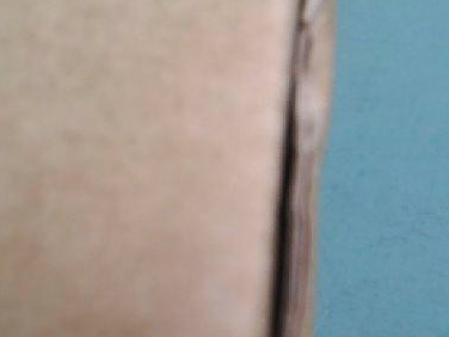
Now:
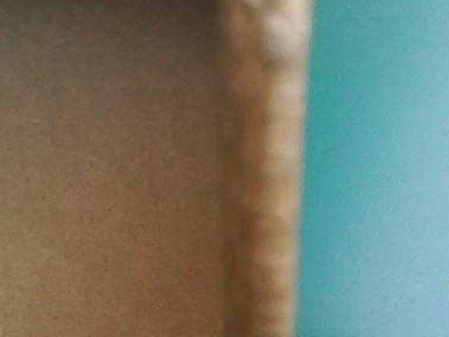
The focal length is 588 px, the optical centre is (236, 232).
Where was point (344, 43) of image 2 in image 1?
out of view
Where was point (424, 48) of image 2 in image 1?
out of view
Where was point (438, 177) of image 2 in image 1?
out of view
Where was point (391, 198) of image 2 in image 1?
out of view
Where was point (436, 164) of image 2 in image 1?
out of view
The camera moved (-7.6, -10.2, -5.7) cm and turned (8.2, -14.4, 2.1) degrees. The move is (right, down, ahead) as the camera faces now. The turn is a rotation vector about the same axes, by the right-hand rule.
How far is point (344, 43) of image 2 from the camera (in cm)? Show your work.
In image 1: out of view, so can't triangulate
Estimated depth ~ 44.5 cm
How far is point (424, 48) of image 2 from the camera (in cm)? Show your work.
In image 1: out of view, so can't triangulate
Estimated depth ~ 42.6 cm
